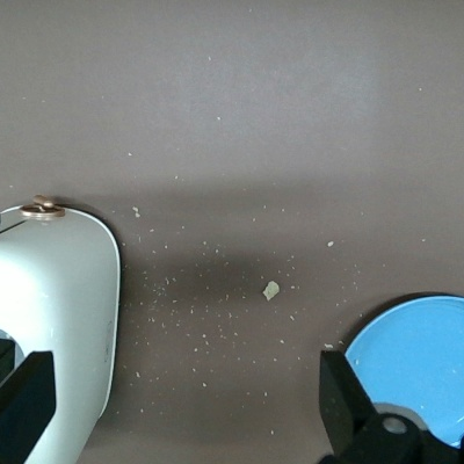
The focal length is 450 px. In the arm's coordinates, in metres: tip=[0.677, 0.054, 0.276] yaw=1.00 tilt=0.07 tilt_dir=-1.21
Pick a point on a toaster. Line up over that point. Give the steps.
Toaster: at (23, 281)
Spot straight below the gripper: (219, 211)
Gap right in the image ~ -0.123 m
Gap up in the image ~ -0.015 m
Image right, in the arm's axes = (cos(yaw), sin(yaw)) = (cos(1.00), sin(1.00)) = (0.540, 0.841)
Image up, in the arm's axes = (-sin(yaw), cos(yaw)) = (-0.841, 0.540)
Move = gap right * image right + gap up * image up = -0.123 * (0.540, 0.841) + (-0.015) * (-0.841, 0.540) = (-0.054, -0.112) m
New position = tip + move = (0.677, 0.054) + (-0.054, -0.112) = (0.623, -0.058) m
Distance to move = sqrt((-0.054)**2 + (-0.112)**2) = 0.124 m
Already lined up (within 0.02 m)? 0.124 >= 0.02, so no
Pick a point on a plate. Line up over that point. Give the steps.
Plate: at (447, 359)
Spot straight below the gripper: (219, 211)
Gap right in the image ~ 0.229 m
Gap up in the image ~ -0.153 m
Image right, in the arm's axes = (cos(yaw), sin(yaw)) = (cos(1.00), sin(1.00)) = (0.540, 0.841)
Image up, in the arm's axes = (-sin(yaw), cos(yaw)) = (-0.841, 0.540)
Move = gap right * image right + gap up * image up = 0.229 * (0.540, 0.841) + (-0.153) * (-0.841, 0.540) = (0.252, 0.110) m
New position = tip + move = (0.677, 0.054) + (0.252, 0.110) = (0.929, 0.164) m
Distance to move = sqrt(0.252**2 + 0.110**2) = 0.275 m
Already lined up (within 0.02 m)? 0.275 >= 0.02, so no
